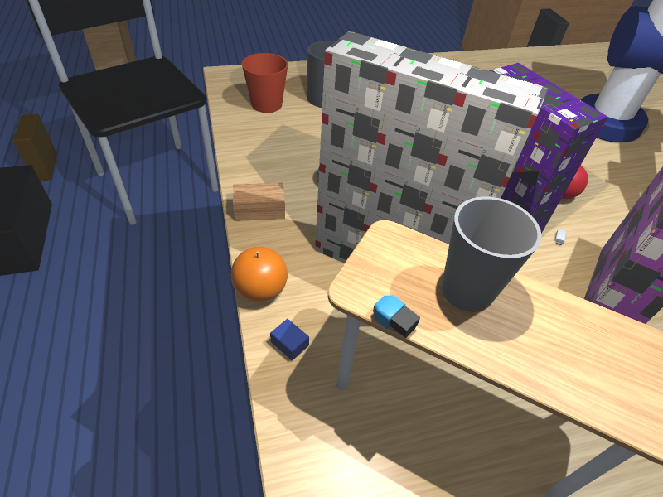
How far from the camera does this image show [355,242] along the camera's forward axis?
611mm

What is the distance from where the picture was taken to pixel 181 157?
2.25 metres

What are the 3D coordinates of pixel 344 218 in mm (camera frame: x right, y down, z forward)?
(16, -38, 591)

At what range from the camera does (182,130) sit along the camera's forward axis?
7.889ft

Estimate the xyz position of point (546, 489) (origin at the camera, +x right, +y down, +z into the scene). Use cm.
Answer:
(21.7, 24.3, 46.9)

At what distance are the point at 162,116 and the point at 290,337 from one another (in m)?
1.42

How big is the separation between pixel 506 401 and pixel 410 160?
0.29 m

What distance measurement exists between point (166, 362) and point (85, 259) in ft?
1.93

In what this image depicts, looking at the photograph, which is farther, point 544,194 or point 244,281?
point 544,194

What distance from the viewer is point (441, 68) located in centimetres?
43.6

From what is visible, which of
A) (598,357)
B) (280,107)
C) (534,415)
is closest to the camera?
(598,357)

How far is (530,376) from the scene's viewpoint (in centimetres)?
37.1

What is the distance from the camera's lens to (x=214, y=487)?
4.253 ft

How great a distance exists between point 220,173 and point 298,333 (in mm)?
345

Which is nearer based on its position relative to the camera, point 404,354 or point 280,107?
point 404,354

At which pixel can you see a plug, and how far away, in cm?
(395, 315), 38.2 cm

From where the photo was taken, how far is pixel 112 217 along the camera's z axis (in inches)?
77.27

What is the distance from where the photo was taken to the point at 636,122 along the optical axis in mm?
885

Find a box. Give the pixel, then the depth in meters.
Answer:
(412,139), 0.467 meters

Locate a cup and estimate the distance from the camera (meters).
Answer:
[481, 267], 0.355 meters
